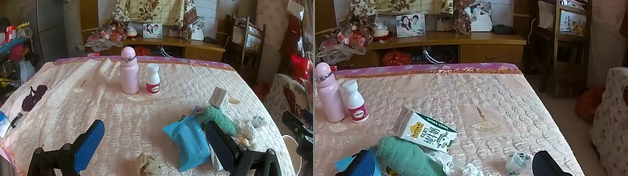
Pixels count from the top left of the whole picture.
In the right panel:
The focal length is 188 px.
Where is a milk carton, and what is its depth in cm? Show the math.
Pixel: (426, 129)
Edges: (419, 145), (431, 117)
Size in pixels = √((431 − 419)² + (145 − 117)²) = 30 px
Physical size ≈ 4.9 cm
Depth = focal length × physical size ÷ size in pixels = 188 × 4.9 ÷ 30 = 30.7 cm
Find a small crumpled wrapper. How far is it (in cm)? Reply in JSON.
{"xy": [515, 161], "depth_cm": 29.8}
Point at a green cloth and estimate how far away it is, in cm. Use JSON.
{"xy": [412, 164], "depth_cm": 26.2}
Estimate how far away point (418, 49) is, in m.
1.470
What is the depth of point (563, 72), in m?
1.229
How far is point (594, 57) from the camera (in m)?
1.181
